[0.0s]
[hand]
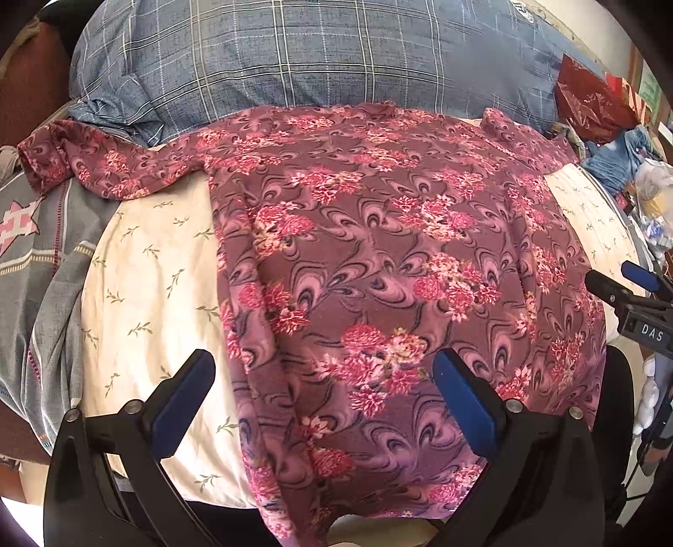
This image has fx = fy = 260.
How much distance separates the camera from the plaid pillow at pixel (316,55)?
Around 33.1 cm.
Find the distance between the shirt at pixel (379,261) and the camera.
Around 18.0 cm.
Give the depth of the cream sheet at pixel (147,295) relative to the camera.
Around 17.6 cm.
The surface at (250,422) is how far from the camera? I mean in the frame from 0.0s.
Around 11.6 cm.
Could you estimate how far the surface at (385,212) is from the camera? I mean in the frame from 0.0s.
Around 21.0 cm.
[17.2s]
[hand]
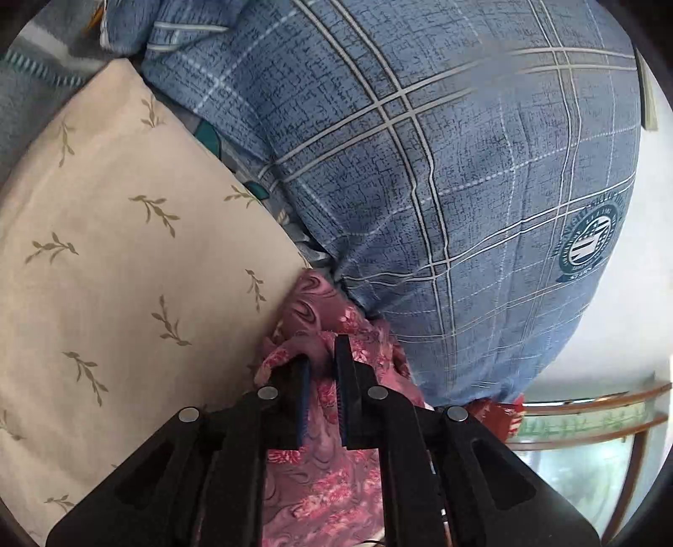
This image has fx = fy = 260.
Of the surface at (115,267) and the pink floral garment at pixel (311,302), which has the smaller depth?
The surface at (115,267).
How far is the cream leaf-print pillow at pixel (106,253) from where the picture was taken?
Around 7.4 cm.
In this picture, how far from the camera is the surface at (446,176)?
Around 15.3 cm.
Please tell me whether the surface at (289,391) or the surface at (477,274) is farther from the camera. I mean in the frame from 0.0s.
The surface at (477,274).
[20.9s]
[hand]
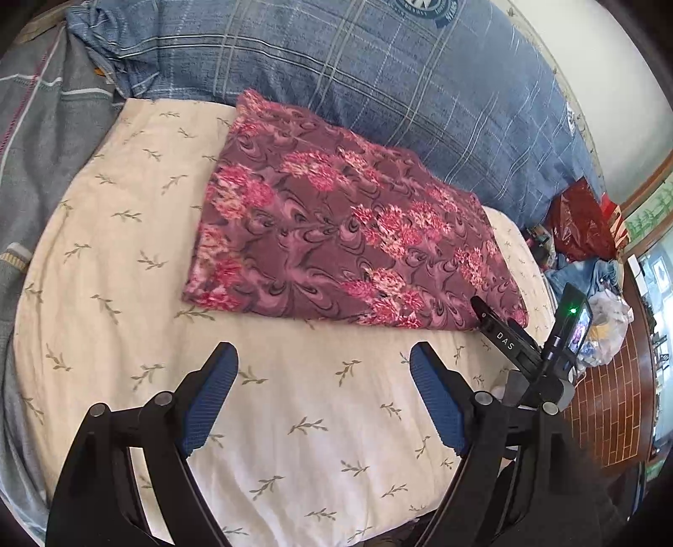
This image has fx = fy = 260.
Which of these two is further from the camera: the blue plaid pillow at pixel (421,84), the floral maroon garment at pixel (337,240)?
The blue plaid pillow.
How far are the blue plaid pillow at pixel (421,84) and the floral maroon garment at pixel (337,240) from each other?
Around 33.1 cm.
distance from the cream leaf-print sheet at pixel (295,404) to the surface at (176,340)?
Around 8.6 cm.
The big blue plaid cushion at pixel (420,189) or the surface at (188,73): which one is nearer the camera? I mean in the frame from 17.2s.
The surface at (188,73).
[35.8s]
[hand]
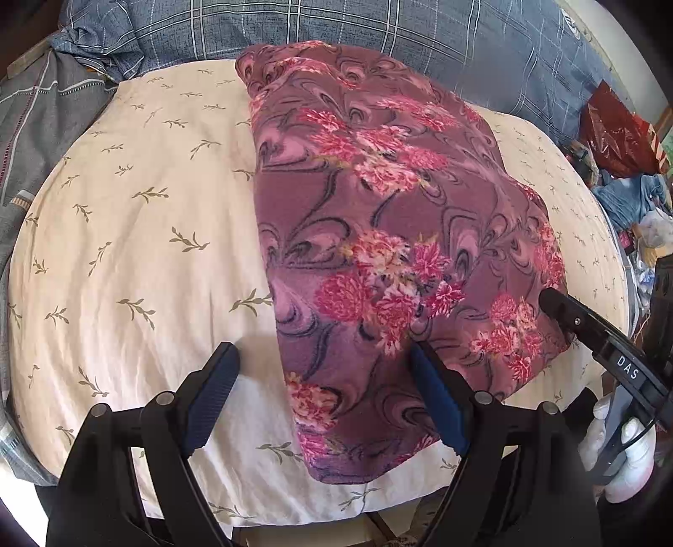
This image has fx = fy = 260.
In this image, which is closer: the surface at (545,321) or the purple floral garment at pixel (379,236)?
The purple floral garment at pixel (379,236).
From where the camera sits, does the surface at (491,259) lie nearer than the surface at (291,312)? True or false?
False.
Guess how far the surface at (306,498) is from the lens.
Around 9.6 cm.
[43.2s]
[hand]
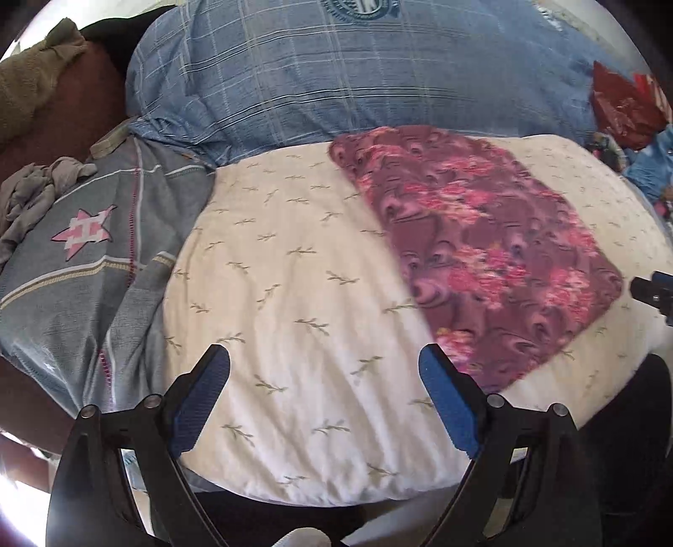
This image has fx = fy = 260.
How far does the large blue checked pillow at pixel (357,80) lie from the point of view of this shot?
Around 37.5 cm.
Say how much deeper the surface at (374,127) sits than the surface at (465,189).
Around 22.7 cm.
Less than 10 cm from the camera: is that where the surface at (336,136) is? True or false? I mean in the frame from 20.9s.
False.
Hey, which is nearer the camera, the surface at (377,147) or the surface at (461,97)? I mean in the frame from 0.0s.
The surface at (377,147).
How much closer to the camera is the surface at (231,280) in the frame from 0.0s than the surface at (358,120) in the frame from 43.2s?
25.6 cm.
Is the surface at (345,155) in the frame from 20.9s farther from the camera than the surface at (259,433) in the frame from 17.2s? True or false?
True.
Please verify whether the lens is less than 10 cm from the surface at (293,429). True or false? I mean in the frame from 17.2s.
True.
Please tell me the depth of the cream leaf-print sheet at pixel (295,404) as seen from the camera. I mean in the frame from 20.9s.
Around 15.4 cm.
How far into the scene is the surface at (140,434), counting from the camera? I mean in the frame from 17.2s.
Around 7.8 cm.
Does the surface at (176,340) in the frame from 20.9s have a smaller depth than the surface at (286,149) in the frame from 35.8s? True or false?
False.
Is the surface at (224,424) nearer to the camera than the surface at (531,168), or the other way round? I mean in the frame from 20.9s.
The surface at (224,424).
